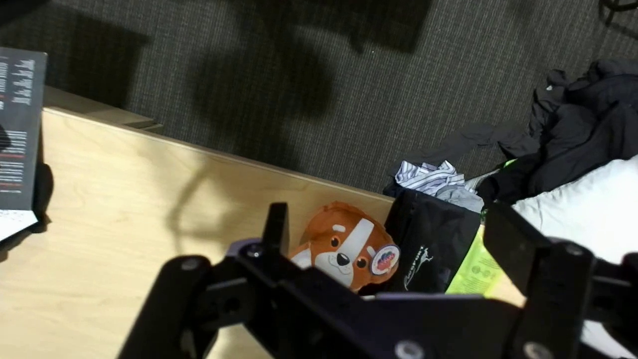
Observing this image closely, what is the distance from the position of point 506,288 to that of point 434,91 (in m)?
0.86

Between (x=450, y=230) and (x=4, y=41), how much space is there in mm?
1311

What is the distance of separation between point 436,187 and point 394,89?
1.117 ft

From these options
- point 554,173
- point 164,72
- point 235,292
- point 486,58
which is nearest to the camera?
point 235,292

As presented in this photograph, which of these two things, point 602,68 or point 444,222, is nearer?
point 444,222

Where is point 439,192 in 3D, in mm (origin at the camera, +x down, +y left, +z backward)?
(36, -362, -1119)

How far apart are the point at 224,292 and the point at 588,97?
133.5 centimetres

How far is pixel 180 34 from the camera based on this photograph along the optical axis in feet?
3.55

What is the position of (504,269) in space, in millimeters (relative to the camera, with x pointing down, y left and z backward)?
(36, -74, -147)

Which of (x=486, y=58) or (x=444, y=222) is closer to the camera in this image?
(x=444, y=222)

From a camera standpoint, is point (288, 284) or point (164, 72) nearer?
point (288, 284)

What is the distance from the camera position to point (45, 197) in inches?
15.00

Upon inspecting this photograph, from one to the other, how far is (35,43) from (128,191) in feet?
3.25

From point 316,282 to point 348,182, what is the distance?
44.78 inches

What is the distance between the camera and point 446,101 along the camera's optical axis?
3.918 feet

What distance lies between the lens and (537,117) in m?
1.20

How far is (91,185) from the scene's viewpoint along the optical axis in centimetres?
38.8

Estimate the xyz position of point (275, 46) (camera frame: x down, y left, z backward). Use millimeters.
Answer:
(-408, 137, -1113)

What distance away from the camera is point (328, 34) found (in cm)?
111.8

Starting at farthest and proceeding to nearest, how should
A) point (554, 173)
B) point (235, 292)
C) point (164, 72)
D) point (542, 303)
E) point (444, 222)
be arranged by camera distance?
point (164, 72) > point (554, 173) > point (444, 222) > point (235, 292) > point (542, 303)

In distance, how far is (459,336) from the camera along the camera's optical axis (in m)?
0.08

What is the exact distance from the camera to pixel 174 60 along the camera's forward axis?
1097 millimetres

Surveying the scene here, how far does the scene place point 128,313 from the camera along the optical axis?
42.1cm
